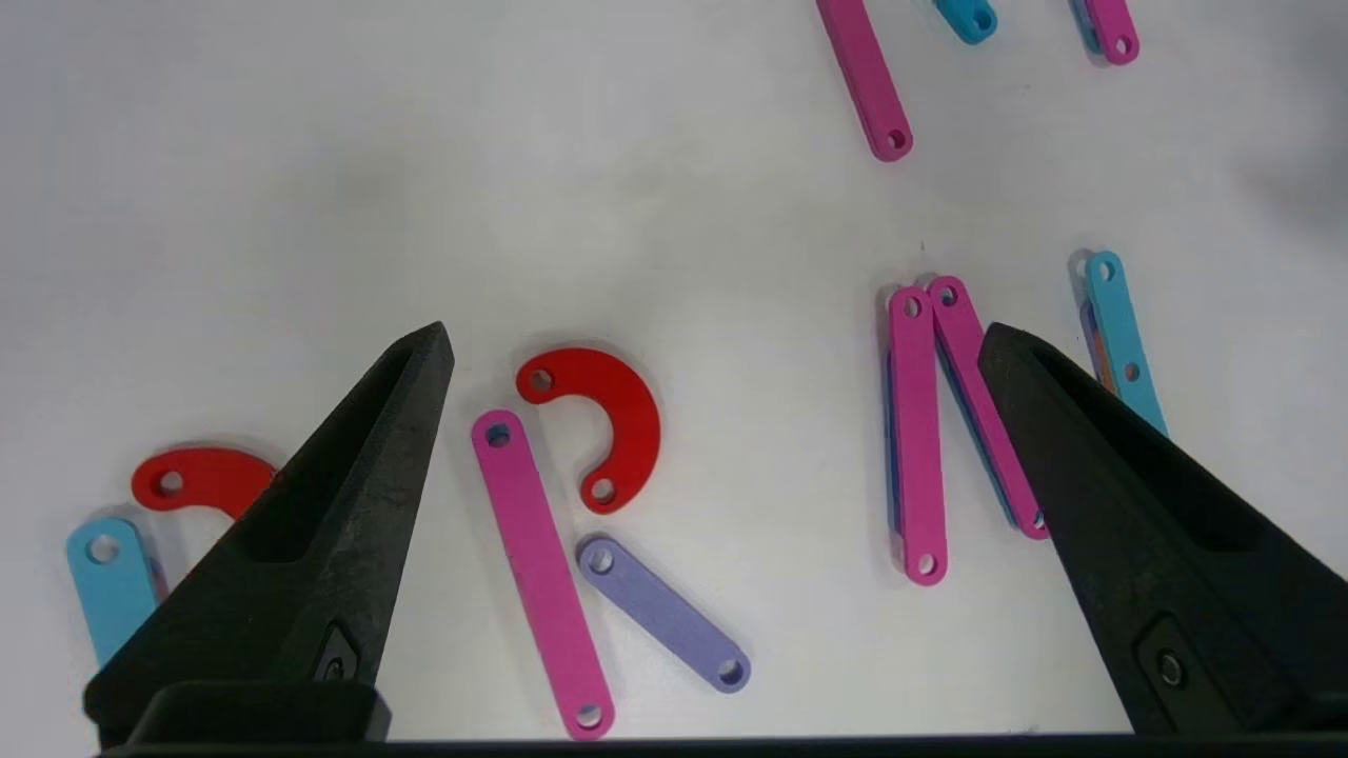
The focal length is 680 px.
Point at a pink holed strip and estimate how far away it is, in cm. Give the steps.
Position in the image: (540, 566)
Edges: (516, 583), (569, 567)
Size in the image = √((569 − 516)² + (583 − 567)²) = 55 px
Actual size ≈ 2.0 cm
Distance from the camera = focal length × actual size / size in the image = 680 × 2.0 / 55 = 24.7 cm
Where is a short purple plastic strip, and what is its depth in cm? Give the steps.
Position in the image: (615, 572)
Edges: (580, 543), (746, 683)
Size in the image = √((746 − 580)² + (683 − 543)²) = 217 px
Actual size ≈ 9.1 cm
Distance from the camera = focal length × actual size / size in the image = 680 × 9.1 / 217 = 28.5 cm
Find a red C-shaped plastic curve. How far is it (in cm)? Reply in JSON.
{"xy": [582, 372], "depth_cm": 27.0}
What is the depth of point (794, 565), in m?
0.29
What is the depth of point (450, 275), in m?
0.27
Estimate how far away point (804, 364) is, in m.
0.30
